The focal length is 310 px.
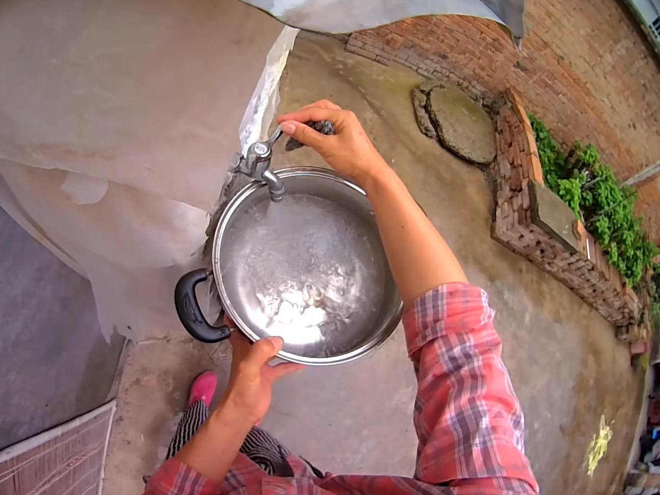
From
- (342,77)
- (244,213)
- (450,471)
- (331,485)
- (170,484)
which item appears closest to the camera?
(450,471)

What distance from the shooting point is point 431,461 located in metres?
0.199

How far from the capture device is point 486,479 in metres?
0.156

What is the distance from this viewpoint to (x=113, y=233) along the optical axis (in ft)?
0.788

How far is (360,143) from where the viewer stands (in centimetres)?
33.0

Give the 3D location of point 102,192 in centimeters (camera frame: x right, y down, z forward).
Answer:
(-11.0, -3.0, 12.2)

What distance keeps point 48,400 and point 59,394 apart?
2.34 inches

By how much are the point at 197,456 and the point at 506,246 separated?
2413 millimetres

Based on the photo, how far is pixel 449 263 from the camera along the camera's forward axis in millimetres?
289

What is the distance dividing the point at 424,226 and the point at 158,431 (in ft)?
4.597

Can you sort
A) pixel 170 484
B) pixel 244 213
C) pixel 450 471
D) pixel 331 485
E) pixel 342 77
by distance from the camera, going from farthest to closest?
pixel 342 77
pixel 244 213
pixel 331 485
pixel 170 484
pixel 450 471

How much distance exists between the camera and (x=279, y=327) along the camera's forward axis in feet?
1.379

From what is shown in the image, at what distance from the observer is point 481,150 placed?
7.311 ft

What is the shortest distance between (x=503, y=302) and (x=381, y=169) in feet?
6.717

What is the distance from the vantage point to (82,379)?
0.619 metres

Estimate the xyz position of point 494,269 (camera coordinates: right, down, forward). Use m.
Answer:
(1.174, 0.133, 1.989)

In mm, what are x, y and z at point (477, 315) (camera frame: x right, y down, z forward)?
(134, 58, 253)

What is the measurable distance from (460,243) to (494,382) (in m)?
1.902

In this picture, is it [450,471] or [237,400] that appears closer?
[450,471]

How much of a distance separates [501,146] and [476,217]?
0.746m

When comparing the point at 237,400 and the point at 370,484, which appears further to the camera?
the point at 237,400

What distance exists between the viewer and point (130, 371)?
1.050 metres
